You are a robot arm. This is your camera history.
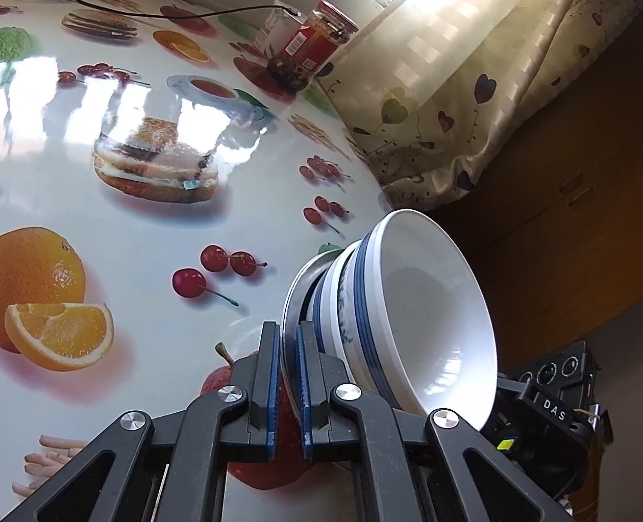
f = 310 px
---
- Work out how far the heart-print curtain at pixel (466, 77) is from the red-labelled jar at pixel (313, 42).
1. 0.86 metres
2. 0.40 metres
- 2. 0.40 metres
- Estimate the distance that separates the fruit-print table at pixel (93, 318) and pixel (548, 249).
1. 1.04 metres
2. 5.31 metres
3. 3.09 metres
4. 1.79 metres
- 1. 1.04 metres
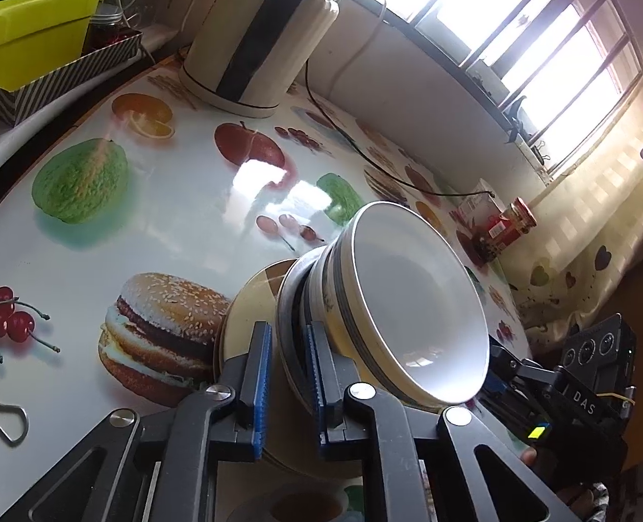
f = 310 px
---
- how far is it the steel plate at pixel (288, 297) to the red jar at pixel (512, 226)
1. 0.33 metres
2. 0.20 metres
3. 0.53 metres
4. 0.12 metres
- 3. 0.53 metres
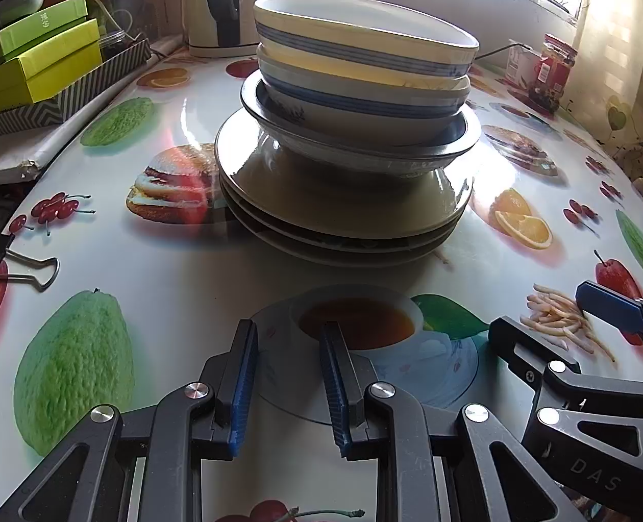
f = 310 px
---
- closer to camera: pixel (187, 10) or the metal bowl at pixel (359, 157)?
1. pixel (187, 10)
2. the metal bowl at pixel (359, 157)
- 2. the metal bowl at pixel (359, 157)
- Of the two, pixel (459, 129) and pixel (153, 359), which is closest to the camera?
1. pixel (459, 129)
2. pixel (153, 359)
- 2. pixel (153, 359)
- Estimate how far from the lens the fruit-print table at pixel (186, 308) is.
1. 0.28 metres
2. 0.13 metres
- 2. 0.13 metres
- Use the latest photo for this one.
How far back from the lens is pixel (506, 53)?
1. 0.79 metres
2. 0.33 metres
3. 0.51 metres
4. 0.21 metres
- 3. 0.51 metres
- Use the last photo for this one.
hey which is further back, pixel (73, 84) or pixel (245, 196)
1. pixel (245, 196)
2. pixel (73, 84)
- 2. pixel (73, 84)
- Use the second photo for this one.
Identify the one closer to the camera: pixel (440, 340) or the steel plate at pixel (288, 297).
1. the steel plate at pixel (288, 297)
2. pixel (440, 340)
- 1. the steel plate at pixel (288, 297)
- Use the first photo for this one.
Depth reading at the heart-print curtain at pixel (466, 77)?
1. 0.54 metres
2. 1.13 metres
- 1. 0.54 metres
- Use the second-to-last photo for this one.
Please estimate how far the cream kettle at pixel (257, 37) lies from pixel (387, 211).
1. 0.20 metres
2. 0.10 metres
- 1. 0.20 metres
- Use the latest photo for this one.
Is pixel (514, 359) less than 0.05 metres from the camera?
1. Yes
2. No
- 2. No
